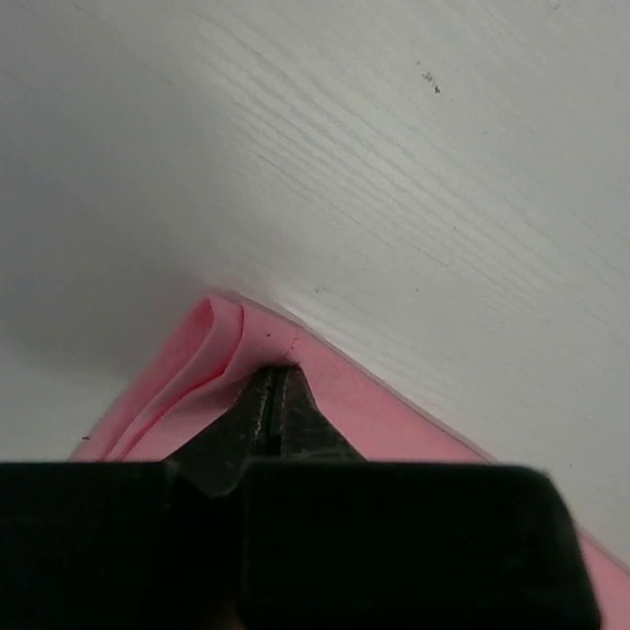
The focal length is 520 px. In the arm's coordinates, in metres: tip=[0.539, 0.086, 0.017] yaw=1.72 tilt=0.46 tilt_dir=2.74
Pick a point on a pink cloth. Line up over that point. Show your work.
Pink cloth: at (225, 340)
Where the gripper would land: (280, 377)
Error right in the image ≈ -0.016 m
Error up in the image ≈ 0.018 m
Image right, in the arm's axes = (cos(yaw), sin(yaw)) = (cos(1.72), sin(1.72)) = (-0.149, 0.989)
Image up, in the arm's axes = (-sin(yaw), cos(yaw)) = (-0.989, -0.149)
Move = error right × image right + error up × image up = -0.016 × (-0.149, 0.989) + 0.018 × (-0.989, -0.149) = (-0.015, -0.019) m
Goal = tip + move = (0.539, 0.086) + (-0.015, -0.019) = (0.524, 0.067) m
Length of the move = √((-0.015)² + (-0.019)²) = 0.024 m
Lined up already (within 0.02 m)? 0.024 ≥ 0.02, so no
